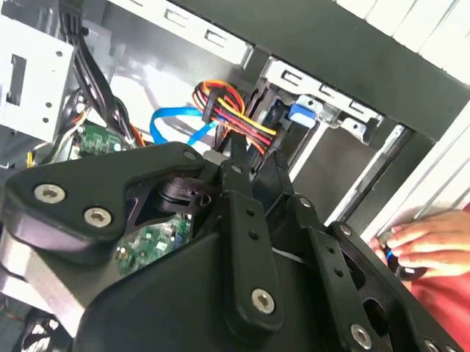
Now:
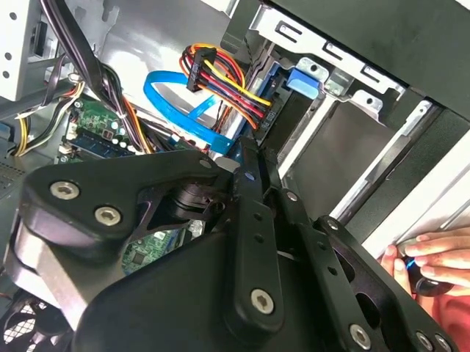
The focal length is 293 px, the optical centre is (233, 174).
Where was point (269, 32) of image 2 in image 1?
[276, 79]
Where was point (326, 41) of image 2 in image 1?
[321, 84]
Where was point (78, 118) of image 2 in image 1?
[80, 142]
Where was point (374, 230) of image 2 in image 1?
[364, 230]
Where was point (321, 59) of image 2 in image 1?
[317, 97]
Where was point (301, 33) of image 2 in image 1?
[301, 79]
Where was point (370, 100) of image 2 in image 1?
[356, 125]
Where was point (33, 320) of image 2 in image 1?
[45, 340]
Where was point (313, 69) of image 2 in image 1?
[309, 103]
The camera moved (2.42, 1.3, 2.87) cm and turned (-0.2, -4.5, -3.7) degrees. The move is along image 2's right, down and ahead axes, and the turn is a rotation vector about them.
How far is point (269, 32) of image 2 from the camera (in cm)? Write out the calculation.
Match in image 1: (276, 79)
Lens distortion: small
With the camera's turn undone = (276, 79) rotated by (0.2, 4.5, 3.7) degrees = (306, 80)
Disparity in y = 80 - 32 = 48 px
Pixels from centre = 80 - 174 = -94 px
Depth = (focal length * move down - pixels from centre * move ahead) / disparity = (293 * 1.3 - (-94) * 2.87) / 48 = (380.9 - (-269.78)) / 48 = 650.68 / 48 = 13.6 cm
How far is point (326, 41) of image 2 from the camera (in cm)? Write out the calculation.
Match in image 1: (321, 84)
Lens distortion: small
With the camera's turn undone = (321, 84) rotated by (0.2, 4.5, 3.7) degrees = (353, 87)
Disparity in y = 87 - 41 = 46 px
Pixels from centre = 87 - 174 = -87 px
Depth = (focal length * move down - pixels from centre * move ahead) / disparity = (293 * 1.3 - (-87) * 2.87) / 46 = (380.9 - (-249.69)) / 46 = 630.59 / 46 = 13.7 cm
